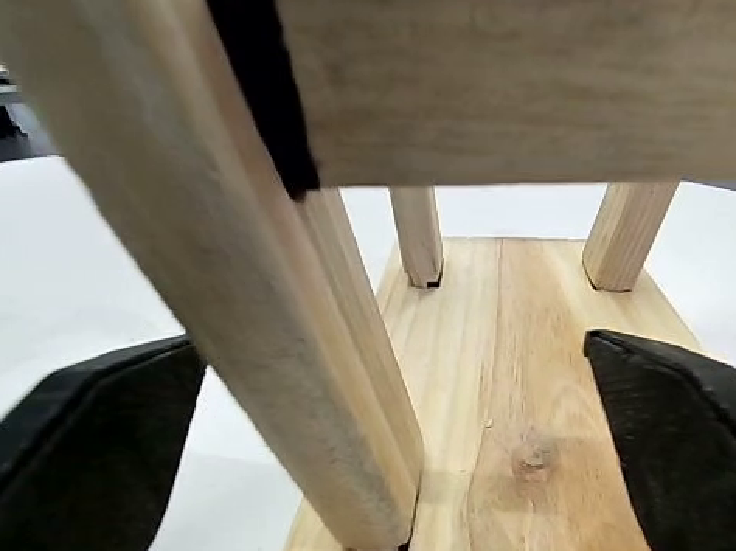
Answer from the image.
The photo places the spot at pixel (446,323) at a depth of 7.7 in.
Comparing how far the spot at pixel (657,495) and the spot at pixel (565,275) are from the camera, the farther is the spot at pixel (565,275).
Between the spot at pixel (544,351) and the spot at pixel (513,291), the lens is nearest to the spot at pixel (544,351).
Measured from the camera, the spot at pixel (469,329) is 7.5 in away.
